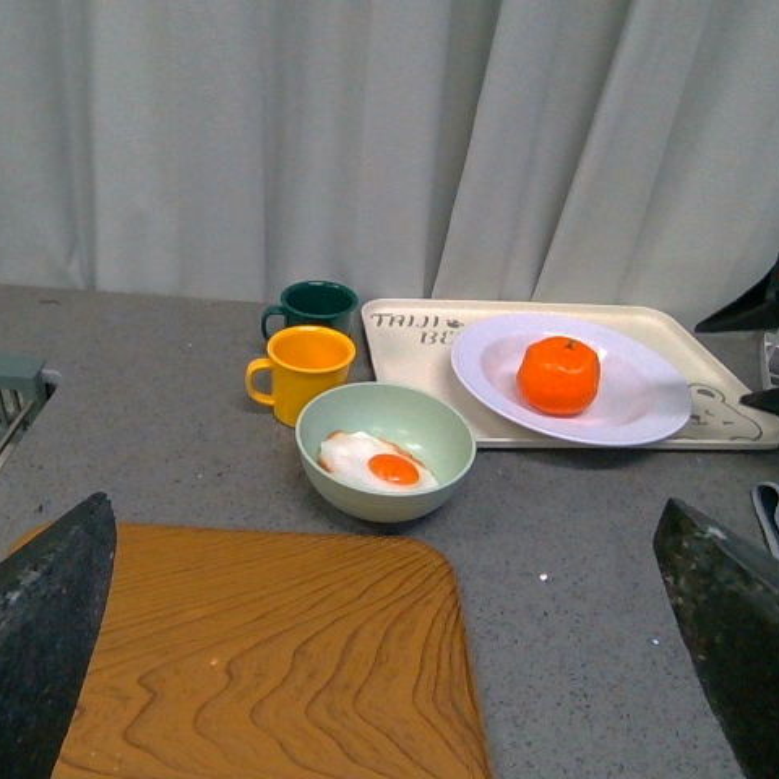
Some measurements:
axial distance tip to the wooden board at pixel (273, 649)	17 cm
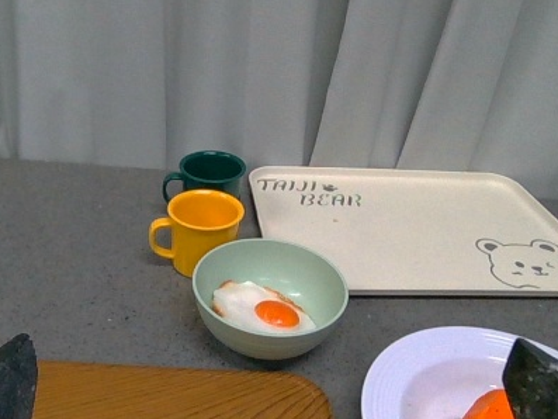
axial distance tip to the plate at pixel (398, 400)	23 cm
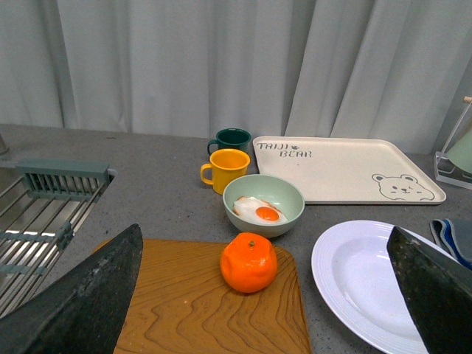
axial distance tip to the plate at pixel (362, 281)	21 cm
